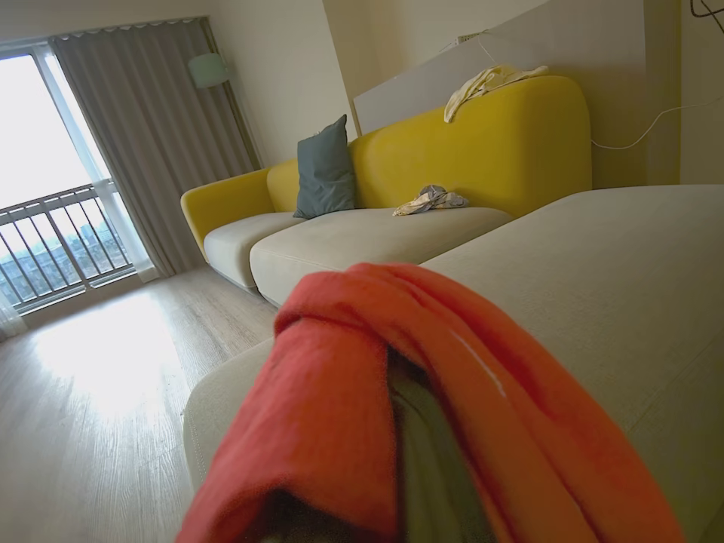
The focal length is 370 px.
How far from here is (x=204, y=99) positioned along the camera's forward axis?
10.999 ft

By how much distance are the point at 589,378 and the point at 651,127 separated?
1.024m

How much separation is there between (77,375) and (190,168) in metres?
2.152

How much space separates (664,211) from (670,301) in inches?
13.67

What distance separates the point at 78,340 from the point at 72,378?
0.669 metres

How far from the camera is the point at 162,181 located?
3260 millimetres

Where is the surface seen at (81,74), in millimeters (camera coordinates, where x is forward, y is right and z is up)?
(2860, -2147, 1513)

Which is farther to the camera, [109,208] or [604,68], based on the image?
[109,208]

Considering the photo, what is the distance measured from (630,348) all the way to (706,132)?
1.115m

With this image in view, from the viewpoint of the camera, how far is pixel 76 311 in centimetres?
296.9

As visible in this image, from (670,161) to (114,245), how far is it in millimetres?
3742

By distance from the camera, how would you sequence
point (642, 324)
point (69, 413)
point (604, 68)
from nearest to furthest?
point (642, 324), point (604, 68), point (69, 413)

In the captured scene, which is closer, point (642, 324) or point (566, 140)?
point (642, 324)

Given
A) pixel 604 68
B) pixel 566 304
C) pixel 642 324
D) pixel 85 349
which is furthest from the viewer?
pixel 85 349

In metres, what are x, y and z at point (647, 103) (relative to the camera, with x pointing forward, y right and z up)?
(0.972, 0.773, 0.455)

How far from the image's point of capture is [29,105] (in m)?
2.818

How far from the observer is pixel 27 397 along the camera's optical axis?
1.655 m

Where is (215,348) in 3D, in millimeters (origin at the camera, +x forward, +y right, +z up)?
(1571, -606, -319)

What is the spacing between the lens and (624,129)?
103.8 cm

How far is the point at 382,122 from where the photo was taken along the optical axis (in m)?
1.884

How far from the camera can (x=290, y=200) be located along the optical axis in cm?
253.5

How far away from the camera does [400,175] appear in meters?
1.487

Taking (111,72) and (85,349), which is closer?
(85,349)
